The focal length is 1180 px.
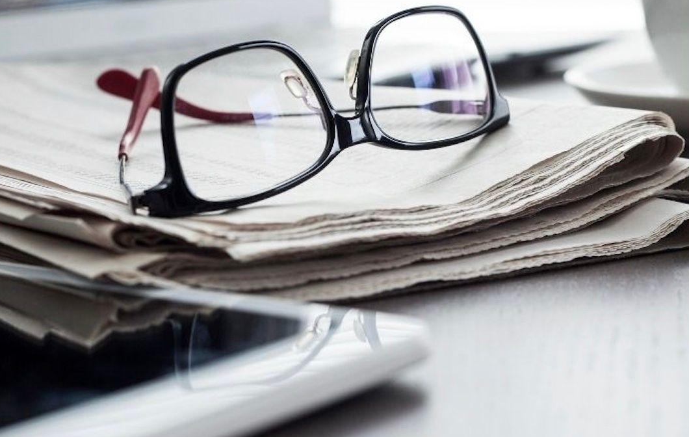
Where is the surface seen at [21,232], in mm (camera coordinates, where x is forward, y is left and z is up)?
(436, 119, -5)

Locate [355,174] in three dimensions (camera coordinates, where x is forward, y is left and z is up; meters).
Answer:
(0.50, 0.00, 0.02)

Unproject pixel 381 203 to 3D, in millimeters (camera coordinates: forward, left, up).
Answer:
(438, -14, 6)

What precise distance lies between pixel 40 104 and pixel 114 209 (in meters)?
0.28

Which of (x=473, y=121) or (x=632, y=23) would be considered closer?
(x=473, y=121)

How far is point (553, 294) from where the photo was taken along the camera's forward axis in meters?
0.41

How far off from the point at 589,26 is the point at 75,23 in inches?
49.9

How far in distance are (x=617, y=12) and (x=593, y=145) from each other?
1.70 m

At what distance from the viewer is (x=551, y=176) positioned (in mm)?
456

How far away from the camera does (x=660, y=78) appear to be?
0.78m

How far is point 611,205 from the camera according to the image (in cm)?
46

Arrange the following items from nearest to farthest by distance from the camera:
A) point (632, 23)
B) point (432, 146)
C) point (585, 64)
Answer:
point (432, 146) → point (585, 64) → point (632, 23)

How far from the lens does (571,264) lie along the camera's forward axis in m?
0.44

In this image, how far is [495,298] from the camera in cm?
41

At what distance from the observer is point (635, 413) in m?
0.31

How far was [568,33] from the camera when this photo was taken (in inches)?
47.4

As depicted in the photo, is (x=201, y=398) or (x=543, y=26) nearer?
(x=201, y=398)

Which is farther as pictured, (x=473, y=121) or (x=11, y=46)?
(x=11, y=46)

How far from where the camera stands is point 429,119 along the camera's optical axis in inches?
21.8

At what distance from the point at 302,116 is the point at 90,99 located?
0.82 feet

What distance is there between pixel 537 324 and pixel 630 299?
1.7 inches

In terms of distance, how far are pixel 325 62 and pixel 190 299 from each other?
1.74 ft

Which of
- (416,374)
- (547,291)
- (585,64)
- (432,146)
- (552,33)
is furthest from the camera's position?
(552,33)
